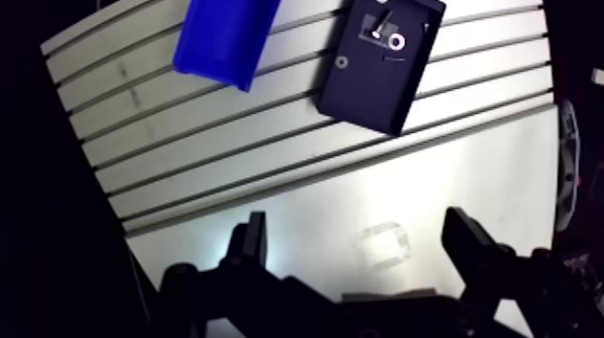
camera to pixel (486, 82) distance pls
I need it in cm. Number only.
52.5

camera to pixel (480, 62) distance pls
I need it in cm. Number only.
51.1

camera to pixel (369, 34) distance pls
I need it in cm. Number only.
48.0

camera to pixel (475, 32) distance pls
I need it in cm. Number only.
49.3

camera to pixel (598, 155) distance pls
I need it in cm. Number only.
172.8

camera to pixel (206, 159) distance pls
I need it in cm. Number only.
54.9

